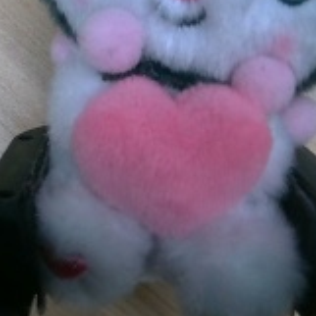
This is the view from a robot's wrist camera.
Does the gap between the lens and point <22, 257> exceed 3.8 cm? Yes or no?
yes

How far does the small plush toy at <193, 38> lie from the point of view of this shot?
Roughly 0.071 m.

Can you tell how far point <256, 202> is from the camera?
The depth is 0.080 m.

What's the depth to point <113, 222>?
Approximately 0.075 m.

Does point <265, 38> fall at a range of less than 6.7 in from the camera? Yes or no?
yes

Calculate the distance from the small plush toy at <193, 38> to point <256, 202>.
Roughly 0.032 m.

